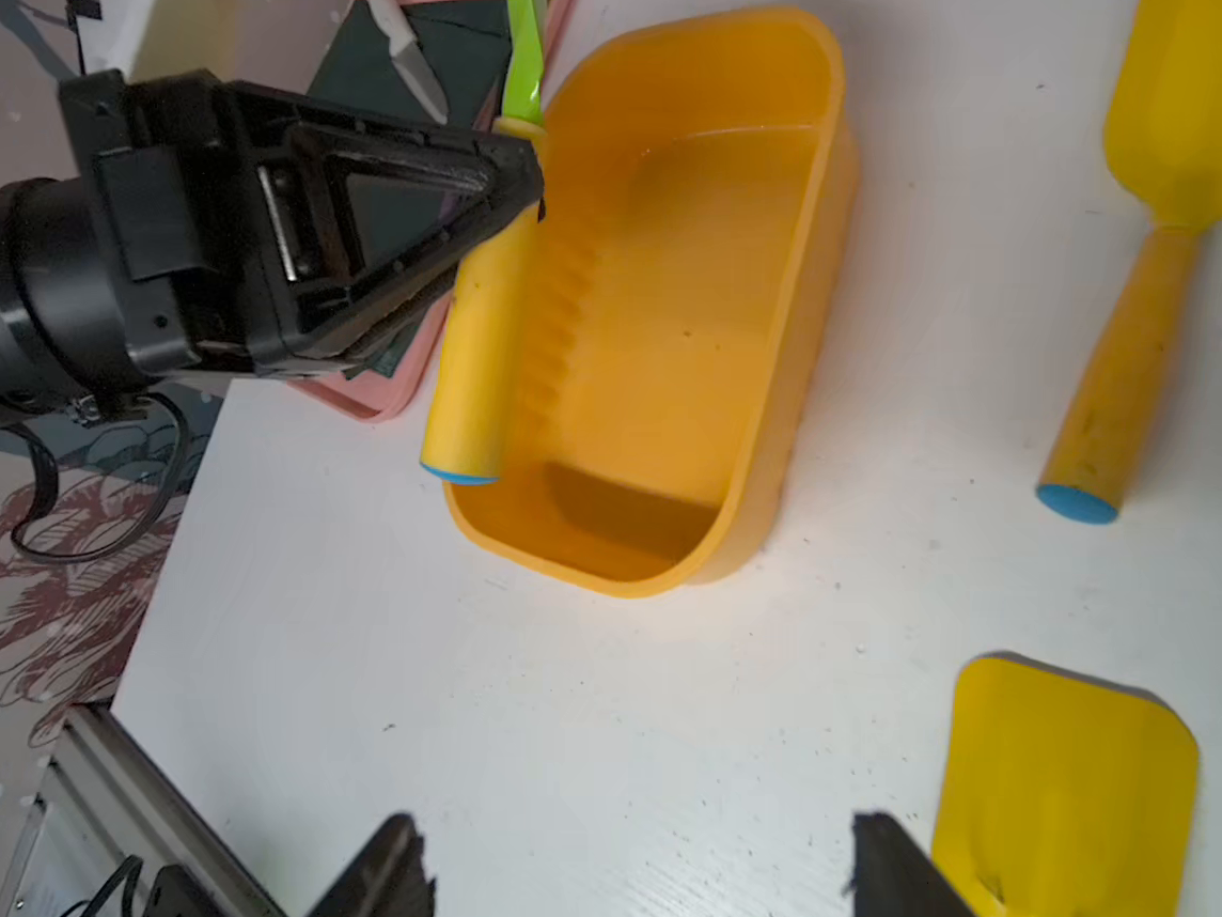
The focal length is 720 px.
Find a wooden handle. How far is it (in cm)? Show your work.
Location: (1109, 421)
Opposite edges: (1070, 516), (1190, 230)
Size in pixels = sqrt((1190 - 1070)^2 + (516 - 230)^2) = 310 px
True size ≈ 10.7 cm
Distance from the camera = focal length * true size / size in pixels = 720 * 10.7 / 310 = 24.9 cm
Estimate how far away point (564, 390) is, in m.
0.390
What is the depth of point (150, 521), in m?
0.596
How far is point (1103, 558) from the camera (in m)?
0.253
